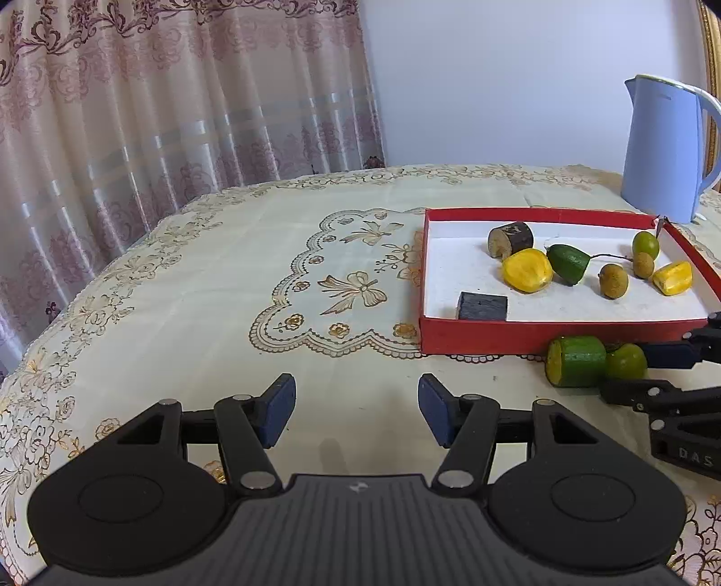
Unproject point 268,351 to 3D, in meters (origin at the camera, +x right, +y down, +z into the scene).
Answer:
(-0.072, 0.042, 0.265)

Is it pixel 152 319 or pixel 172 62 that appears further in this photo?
pixel 172 62

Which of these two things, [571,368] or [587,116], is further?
[587,116]

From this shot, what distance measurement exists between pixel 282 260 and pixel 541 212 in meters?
0.30

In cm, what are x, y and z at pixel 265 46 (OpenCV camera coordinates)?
(-27.9, -76.7, 78.5)

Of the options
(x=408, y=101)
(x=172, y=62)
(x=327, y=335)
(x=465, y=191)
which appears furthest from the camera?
(x=408, y=101)

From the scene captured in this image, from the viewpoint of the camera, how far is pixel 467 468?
64 millimetres

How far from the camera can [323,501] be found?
55 mm

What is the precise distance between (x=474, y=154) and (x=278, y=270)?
1092mm

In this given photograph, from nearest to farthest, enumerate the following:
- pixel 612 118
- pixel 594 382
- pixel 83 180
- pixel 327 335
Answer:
pixel 594 382
pixel 327 335
pixel 83 180
pixel 612 118

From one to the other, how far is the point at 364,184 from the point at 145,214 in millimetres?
558

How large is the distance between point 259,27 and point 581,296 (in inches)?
42.08

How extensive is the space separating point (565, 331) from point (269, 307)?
254 mm

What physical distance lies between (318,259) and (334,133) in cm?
99.6

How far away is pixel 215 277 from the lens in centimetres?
37.9

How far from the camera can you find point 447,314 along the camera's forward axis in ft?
0.88

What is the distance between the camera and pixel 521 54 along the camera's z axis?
844 mm

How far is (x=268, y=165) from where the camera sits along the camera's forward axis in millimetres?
970

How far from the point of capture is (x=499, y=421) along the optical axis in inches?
3.31

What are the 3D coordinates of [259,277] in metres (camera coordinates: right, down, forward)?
(-0.109, -0.024, 0.364)

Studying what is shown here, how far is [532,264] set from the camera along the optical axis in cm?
26.3

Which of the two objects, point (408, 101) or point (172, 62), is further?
point (408, 101)

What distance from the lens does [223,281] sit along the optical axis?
1.208 feet
